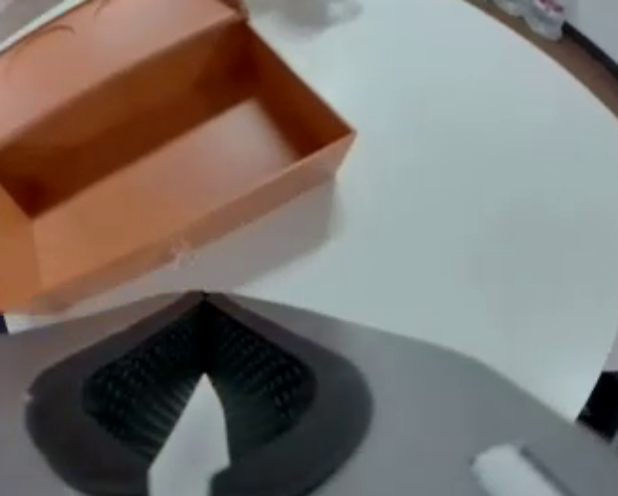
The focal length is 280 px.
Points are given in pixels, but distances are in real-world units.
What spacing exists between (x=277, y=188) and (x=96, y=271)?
11.9 cm

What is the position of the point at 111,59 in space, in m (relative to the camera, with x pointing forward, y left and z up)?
(0.136, 0.136, 0.130)

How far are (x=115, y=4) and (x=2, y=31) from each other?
3.366 meters

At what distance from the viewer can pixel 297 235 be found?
197 mm

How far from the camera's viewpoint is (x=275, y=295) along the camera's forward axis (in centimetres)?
18.7

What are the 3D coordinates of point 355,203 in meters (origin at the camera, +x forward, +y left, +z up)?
(0.206, -0.034, 0.030)

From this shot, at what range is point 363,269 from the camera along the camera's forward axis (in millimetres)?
198

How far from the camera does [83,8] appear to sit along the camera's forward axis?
0.144 m

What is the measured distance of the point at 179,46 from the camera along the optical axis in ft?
0.484

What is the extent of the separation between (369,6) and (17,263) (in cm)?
43.0

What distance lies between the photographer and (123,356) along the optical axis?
65 mm

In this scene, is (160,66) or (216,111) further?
(216,111)

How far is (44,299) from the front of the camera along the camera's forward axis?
13.4 centimetres

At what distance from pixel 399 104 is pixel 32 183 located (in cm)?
33.1

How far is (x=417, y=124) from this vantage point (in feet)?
0.740

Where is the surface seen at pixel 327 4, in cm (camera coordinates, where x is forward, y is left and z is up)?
(25.6, -4.2, 26.9)

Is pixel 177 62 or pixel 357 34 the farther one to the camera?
pixel 357 34

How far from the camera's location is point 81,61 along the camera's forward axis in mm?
133

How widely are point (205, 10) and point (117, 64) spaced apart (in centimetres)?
8.2
